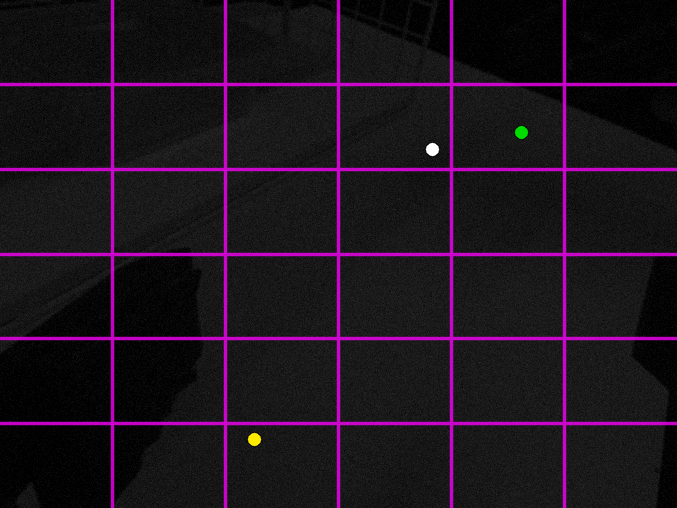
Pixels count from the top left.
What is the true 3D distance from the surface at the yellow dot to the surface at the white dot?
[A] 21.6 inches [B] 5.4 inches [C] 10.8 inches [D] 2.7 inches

C

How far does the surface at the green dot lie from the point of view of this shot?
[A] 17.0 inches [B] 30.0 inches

A

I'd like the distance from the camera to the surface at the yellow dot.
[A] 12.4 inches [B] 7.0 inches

B

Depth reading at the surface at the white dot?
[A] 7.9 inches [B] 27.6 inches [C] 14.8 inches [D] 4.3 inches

C

